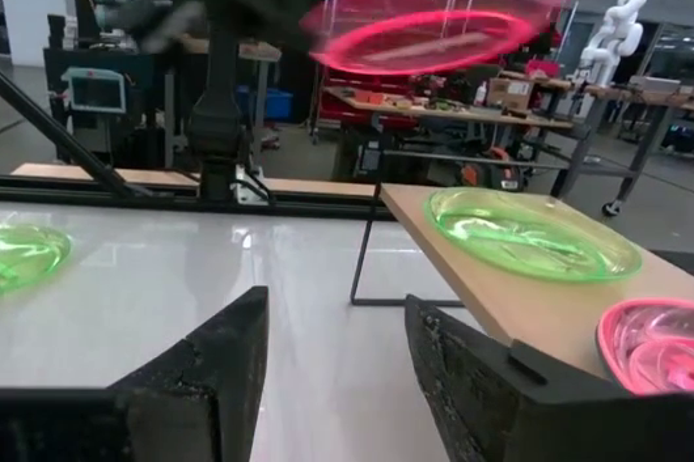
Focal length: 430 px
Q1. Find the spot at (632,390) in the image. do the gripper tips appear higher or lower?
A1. higher

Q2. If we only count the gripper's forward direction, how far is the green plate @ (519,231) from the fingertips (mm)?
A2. 229

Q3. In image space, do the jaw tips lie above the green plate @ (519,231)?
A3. no

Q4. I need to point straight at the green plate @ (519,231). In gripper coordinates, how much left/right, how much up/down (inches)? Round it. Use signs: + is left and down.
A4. -7, 3

